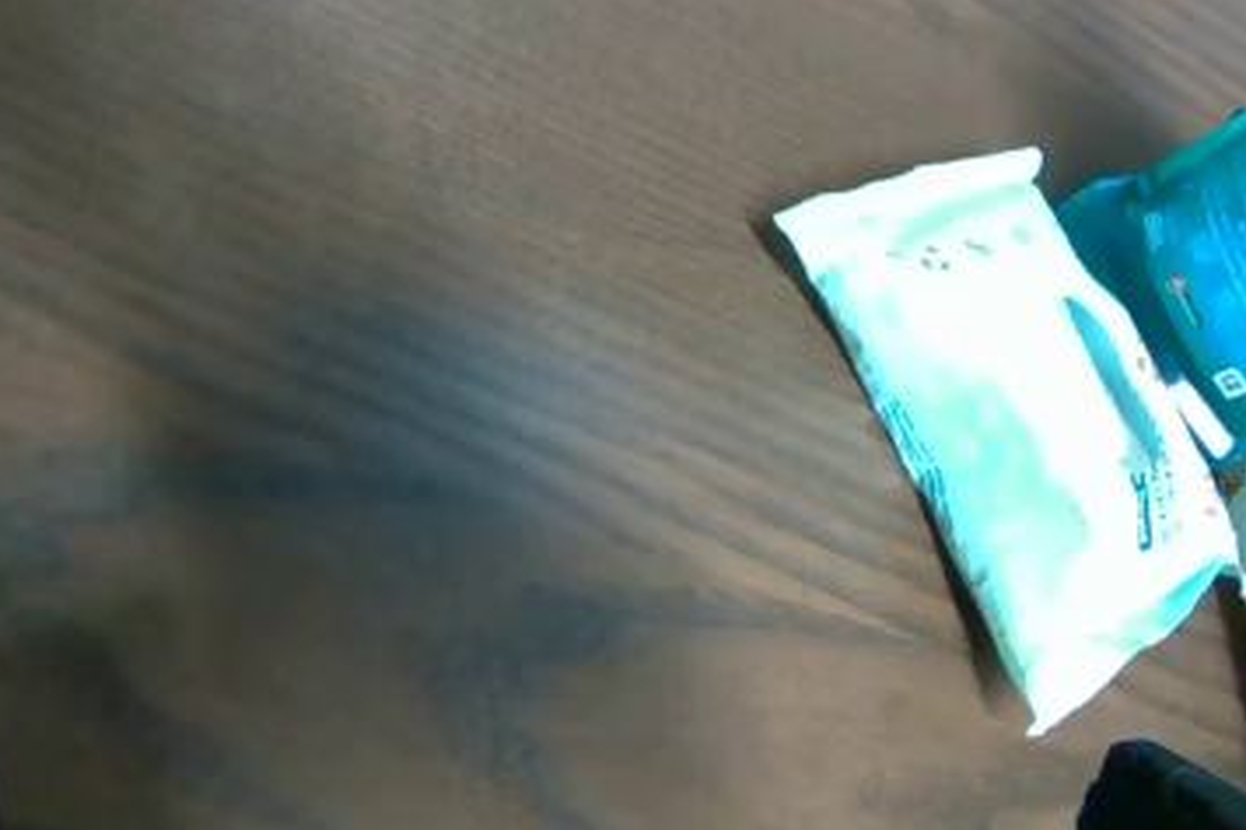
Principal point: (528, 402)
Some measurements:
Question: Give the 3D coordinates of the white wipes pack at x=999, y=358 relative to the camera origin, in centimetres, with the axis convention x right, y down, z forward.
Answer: (10.0, -0.9, 24.1)

